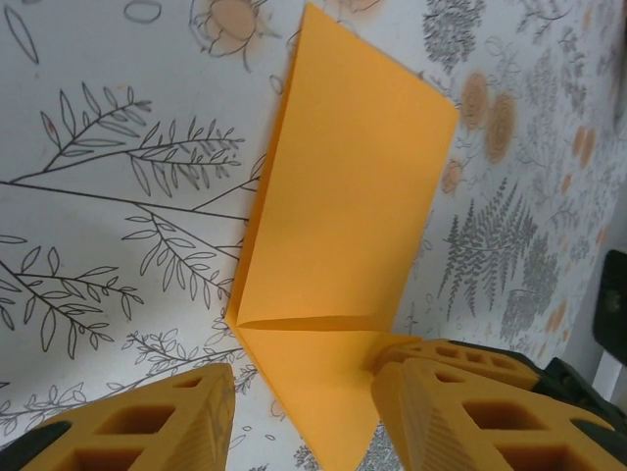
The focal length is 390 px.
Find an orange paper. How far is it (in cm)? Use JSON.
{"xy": [364, 131], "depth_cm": 14.2}
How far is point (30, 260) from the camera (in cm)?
8.3
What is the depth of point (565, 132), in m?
0.311
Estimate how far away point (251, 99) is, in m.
0.109
